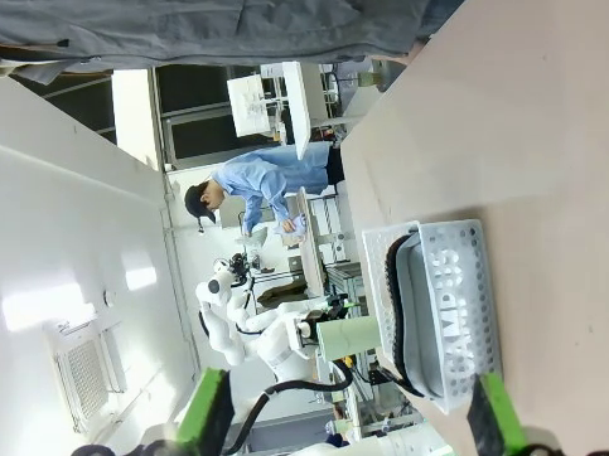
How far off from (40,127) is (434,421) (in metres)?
2.806

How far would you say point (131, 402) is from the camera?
312.0 cm

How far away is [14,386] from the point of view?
187.3cm

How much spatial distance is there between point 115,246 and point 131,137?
1.473 m

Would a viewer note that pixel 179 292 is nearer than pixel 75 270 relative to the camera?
No

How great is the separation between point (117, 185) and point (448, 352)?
3.809 meters

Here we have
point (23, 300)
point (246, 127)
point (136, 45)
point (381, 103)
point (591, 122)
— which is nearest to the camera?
point (591, 122)

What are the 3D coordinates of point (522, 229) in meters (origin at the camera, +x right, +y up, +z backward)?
(0.194, -0.001, -0.374)

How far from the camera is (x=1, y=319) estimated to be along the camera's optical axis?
1908mm

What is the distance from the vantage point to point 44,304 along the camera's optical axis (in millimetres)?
2341

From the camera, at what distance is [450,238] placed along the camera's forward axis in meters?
0.448

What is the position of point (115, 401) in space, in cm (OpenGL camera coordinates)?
(-136.5, -122.7, -291.4)

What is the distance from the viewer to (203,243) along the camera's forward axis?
5088 millimetres

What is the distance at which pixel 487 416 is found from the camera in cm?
11.2

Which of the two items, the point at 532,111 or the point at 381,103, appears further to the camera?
the point at 381,103

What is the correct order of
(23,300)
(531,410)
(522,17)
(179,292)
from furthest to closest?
1. (179,292)
2. (23,300)
3. (531,410)
4. (522,17)

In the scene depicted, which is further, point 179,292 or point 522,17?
point 179,292

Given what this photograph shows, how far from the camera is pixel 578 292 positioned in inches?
11.85

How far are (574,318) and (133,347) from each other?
366.8cm

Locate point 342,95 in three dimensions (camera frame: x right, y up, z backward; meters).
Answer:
(0.260, 0.934, -3.103)

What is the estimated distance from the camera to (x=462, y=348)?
454mm

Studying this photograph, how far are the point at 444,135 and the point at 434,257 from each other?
0.530 ft

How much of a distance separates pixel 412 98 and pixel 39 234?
253.6 cm
